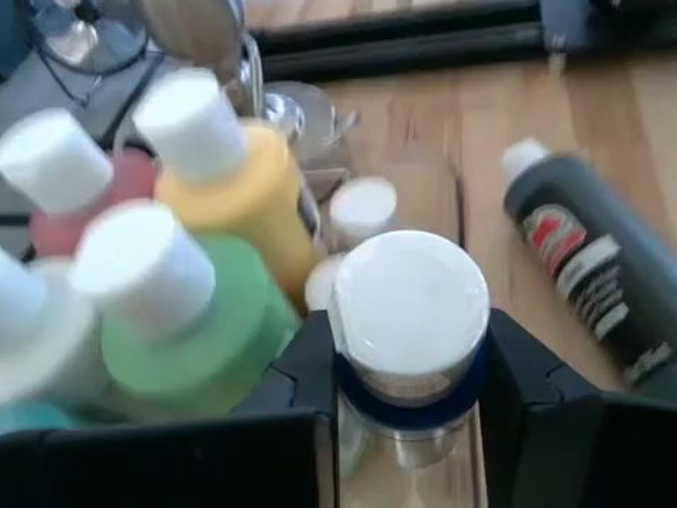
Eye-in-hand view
From the camera's point of view, how much farther is pixel x=553, y=106 than pixel x=167, y=407?
1. 20.4 cm
2. 41.3 cm
3. 10.1 cm
4. 5.0 cm
Answer: 1
How far is it from pixel x=553, y=106 over to pixel x=105, y=219?
1. 67.8 cm
2. 31.8 cm
Answer: 2
Which sits closer to the camera, pixel x=105, y=219 or pixel x=536, y=79, in this frame?
1. pixel x=536, y=79
2. pixel x=105, y=219
Answer: 2
How far off is pixel x=663, y=370 from whoever took this picture?
1. 17.3 cm
2. 9.6 cm
Answer: 1
Tell me if pixel x=598, y=356 is beyond 29 cm from the camera.
1. No
2. Yes
Answer: 1
Please report the distance between the lens and pixel x=552, y=160.
1. 2.5 cm
2. 5.3 cm
3. 11.2 cm
4. 23.7 cm
Answer: 4
Now find how far pixel x=536, y=79 is from pixel x=167, y=407.
1. 18.3 cm
2. 66.3 cm
3. 9.6 cm
4. 34.8 cm
Answer: 4
